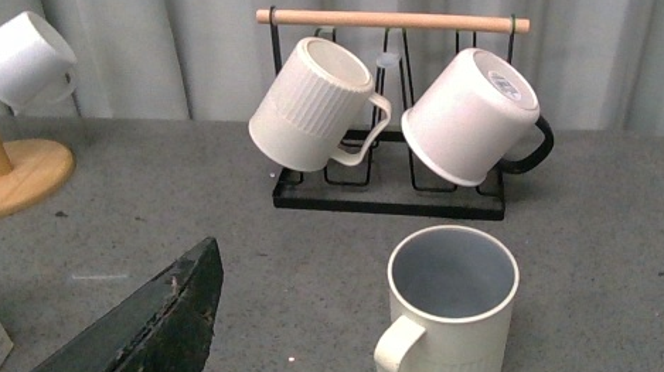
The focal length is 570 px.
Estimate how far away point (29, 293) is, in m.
0.460
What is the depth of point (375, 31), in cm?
54.7
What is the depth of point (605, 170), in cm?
61.9
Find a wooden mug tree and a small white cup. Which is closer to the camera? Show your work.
Wooden mug tree: pixel (2, 178), depth ≈ 57.5 cm
Small white cup: pixel (322, 86), depth ≈ 46.1 cm
Compare the depths: 46.1 < 57.5
Closer: small white cup
